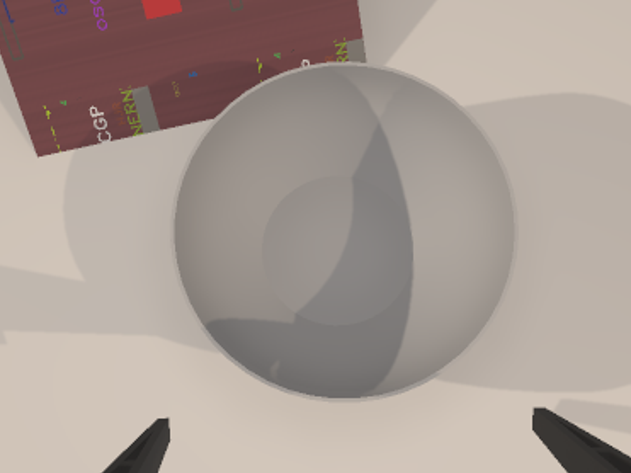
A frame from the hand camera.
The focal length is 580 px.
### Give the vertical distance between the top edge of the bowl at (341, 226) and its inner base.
44 mm

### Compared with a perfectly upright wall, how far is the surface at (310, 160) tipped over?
52°

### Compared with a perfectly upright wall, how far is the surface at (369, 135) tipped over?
42°

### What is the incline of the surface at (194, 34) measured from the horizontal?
28°

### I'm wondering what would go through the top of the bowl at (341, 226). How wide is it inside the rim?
115 mm

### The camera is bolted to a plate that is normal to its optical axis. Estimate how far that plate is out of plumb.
78°

